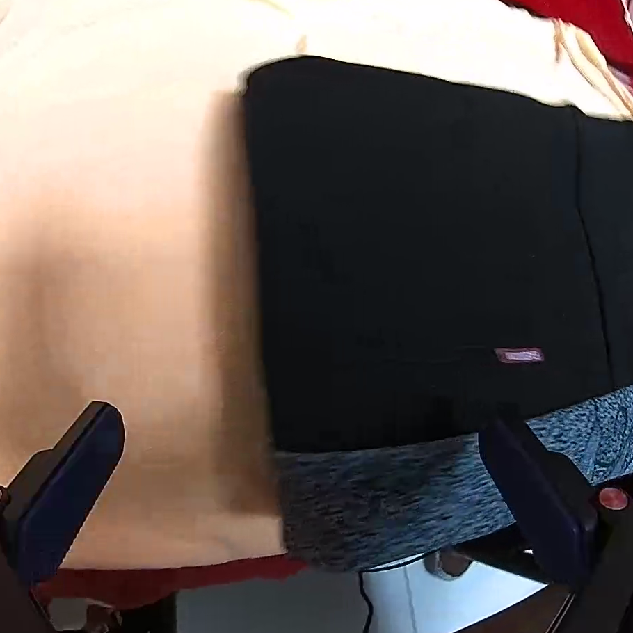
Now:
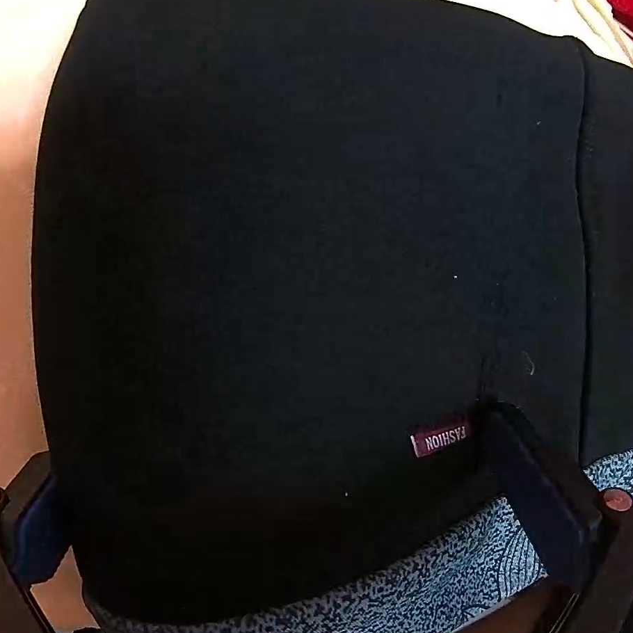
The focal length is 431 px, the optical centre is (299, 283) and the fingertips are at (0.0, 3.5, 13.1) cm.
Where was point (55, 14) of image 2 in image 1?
[185, 86]
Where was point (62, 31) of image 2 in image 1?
[198, 99]
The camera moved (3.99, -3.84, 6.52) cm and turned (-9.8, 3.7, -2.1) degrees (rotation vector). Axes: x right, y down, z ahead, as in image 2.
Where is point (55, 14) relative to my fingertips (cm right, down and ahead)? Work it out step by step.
Match in image 1: (185, 86)
Lens distortion: too large to triangulate
Depth ≈ 14.7 cm
Right of the camera ≈ -11.3 cm
Down from the camera ≈ -12.5 cm
From the fingertips = (right, down, depth) - fingertips = (-11.3, -12.5, 14.7) - (0.0, 3.5, 13.1) = (-11.3, -16.0, 1.6) cm
Between the fingers? no
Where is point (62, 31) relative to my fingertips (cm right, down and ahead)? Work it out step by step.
Match in image 1: (198, 99)
Lens distortion: too large to triangulate
Depth ≈ 14.7 cm
Right of the camera ≈ -10.6 cm
Down from the camera ≈ -11.3 cm
From the fingertips = (right, down, depth) - fingertips = (-10.6, -11.3, 14.7) - (0.0, 3.5, 13.1) = (-10.6, -14.8, 1.6) cm
Between the fingers? no
